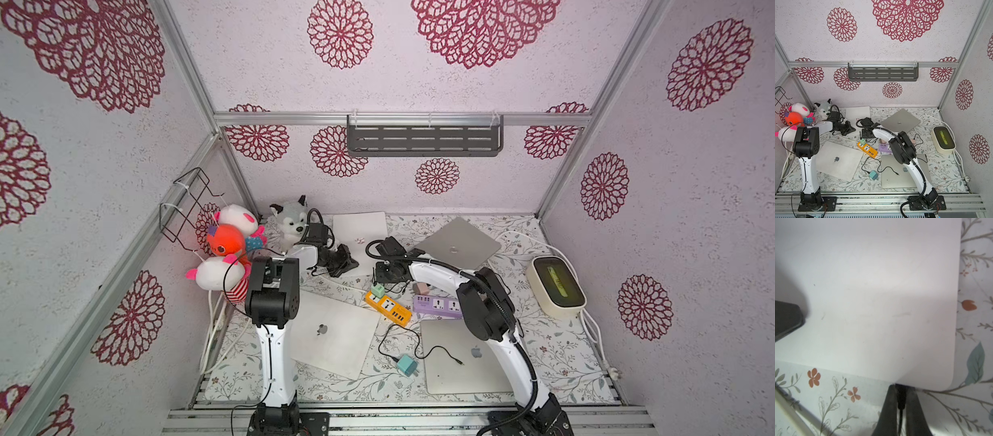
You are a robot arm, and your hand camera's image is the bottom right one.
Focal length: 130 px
In the comparison of the black charger plug at (x=901, y=397) and the white laptop at (x=860, y=290), the gripper's nearest is the black charger plug.
